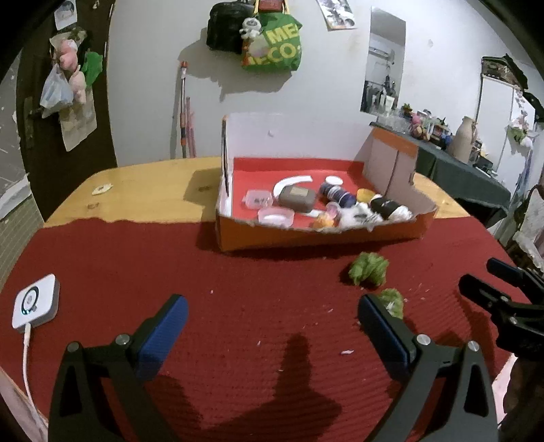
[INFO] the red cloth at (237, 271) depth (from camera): 19 cm
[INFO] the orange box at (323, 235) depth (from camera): 19 cm
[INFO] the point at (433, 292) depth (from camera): 18 cm
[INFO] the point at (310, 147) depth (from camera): 35 cm
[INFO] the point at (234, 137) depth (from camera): 32 cm
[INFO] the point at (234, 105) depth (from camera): 109 cm
